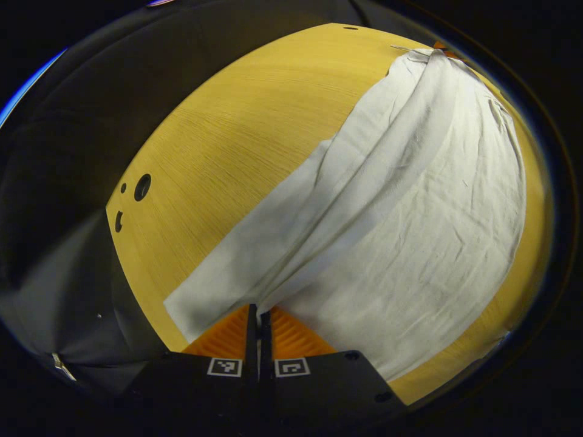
Which object lies further away from the lens, pixel (348, 233) or the yellow wooden table at (235, 139)?
The yellow wooden table at (235, 139).

Distance of pixel (133, 101) from the lens? In millimetres, please.
~218 mm.

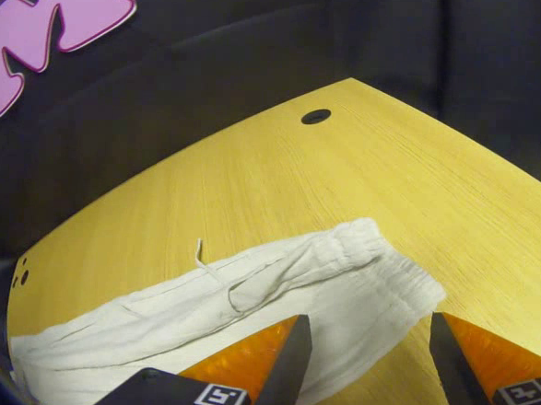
Which object lies further away from the lens, the elastic waist at (363, 260) or pixel (206, 270)?
Pixel (206, 270).

Distance of the trousers at (188, 324) from the lens? In millimetres, please.
~236 mm.

